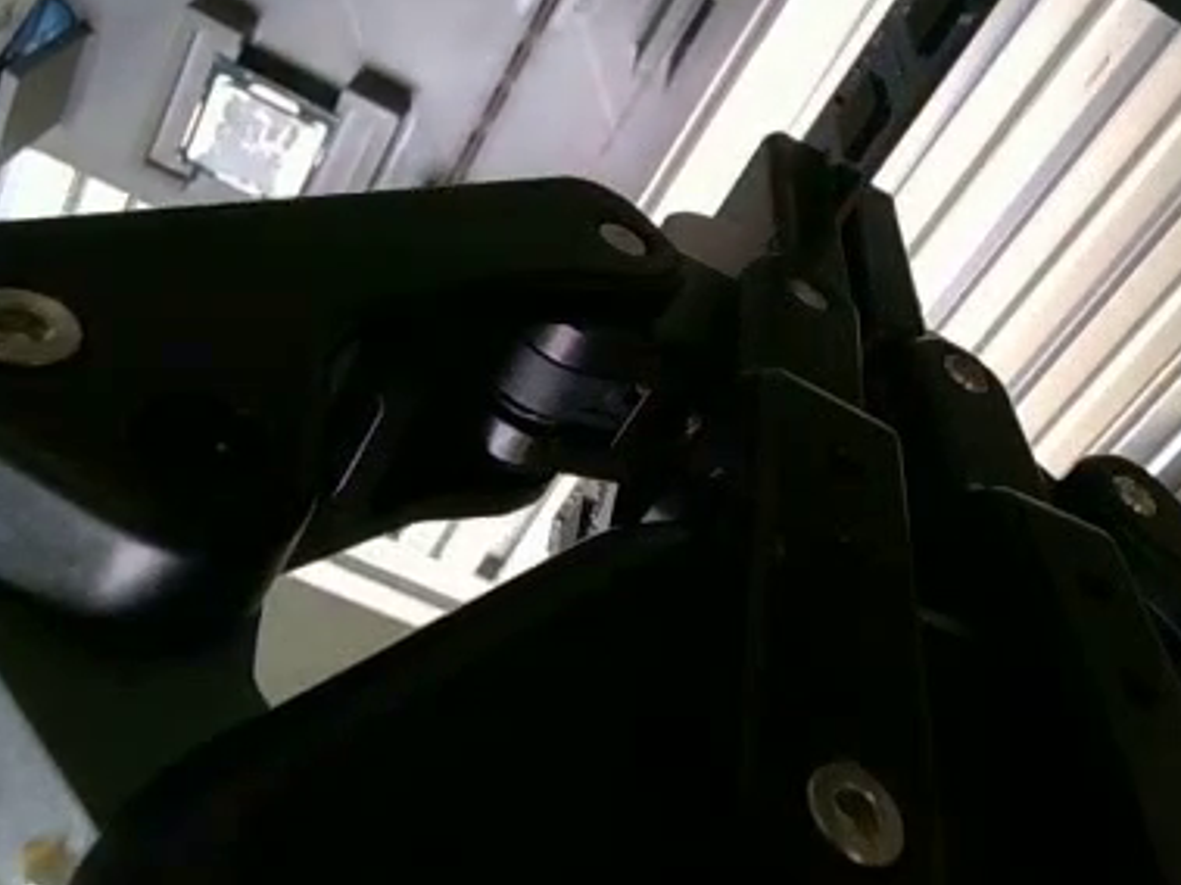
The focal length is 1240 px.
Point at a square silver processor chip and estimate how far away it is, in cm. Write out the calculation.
Location: (257, 135)
Opposite edges: (198, 109), (315, 168)
Size in the image = sqrt((315 - 198)**2 + (168 - 109)**2) = 131 px
Physical size ~ 3.6 cm
Distance from the camera = focal length * physical size / size in the image = 1240 * 3.6 / 131 = 34.1 cm
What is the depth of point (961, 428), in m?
0.113
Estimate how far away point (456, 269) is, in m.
0.094
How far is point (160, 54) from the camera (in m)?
0.348
